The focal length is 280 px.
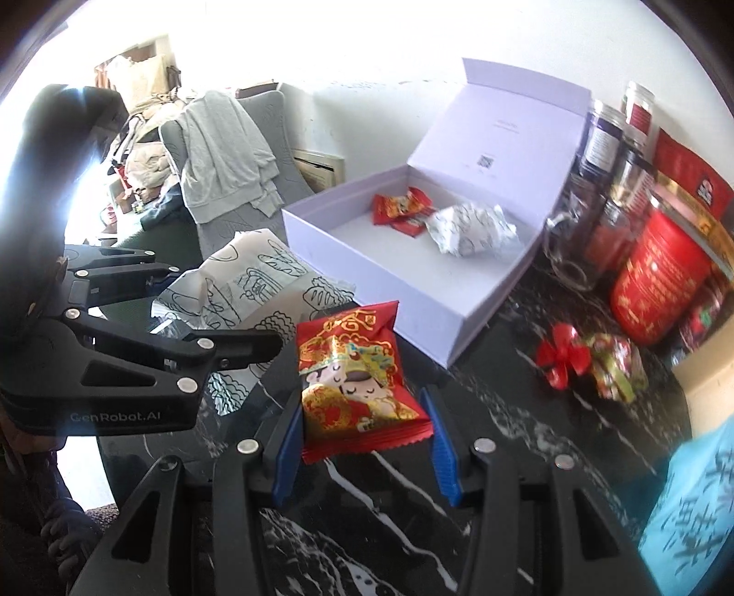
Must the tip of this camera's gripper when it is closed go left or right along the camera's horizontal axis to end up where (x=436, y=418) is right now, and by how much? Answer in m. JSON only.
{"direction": "right", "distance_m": 0.024}

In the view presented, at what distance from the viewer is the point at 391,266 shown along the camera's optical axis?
30.1 centimetres

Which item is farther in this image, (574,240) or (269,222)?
(269,222)

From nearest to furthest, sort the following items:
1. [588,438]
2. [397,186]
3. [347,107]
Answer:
[588,438], [397,186], [347,107]

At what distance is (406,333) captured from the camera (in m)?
0.236

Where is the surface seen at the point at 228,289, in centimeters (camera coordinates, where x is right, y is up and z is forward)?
(-6.6, 1.4, 12.5)

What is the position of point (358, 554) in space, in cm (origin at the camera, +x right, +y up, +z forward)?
(-0.4, -14.9, 13.0)

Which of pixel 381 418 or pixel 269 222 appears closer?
pixel 381 418

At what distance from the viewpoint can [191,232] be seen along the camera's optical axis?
793 mm

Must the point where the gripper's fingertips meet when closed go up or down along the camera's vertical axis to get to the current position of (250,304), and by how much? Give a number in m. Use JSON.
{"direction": "up", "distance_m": 0.043}

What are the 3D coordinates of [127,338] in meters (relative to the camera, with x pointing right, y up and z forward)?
(-0.086, -0.007, 0.076)

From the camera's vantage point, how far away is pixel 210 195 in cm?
66.9

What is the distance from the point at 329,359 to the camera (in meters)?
0.114

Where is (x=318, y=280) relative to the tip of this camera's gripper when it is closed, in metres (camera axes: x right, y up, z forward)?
(-0.027, 0.057, 0.027)

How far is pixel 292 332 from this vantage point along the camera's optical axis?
150mm

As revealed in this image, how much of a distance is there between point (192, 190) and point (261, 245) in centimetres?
69.7

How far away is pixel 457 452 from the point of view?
0.074m

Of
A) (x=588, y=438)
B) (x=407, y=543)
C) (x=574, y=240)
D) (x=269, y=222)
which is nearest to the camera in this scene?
(x=407, y=543)

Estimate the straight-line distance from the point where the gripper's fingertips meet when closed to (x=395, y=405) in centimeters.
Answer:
2.8

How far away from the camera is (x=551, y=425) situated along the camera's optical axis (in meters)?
0.181

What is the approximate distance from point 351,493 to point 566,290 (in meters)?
0.322

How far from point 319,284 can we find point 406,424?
0.092m

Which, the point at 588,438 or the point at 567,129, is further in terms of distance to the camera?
the point at 567,129

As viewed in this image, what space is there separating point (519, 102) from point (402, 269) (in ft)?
1.168

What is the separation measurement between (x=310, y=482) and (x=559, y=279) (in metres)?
0.353

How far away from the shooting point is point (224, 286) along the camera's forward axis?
0.125 meters

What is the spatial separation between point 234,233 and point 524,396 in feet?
2.714
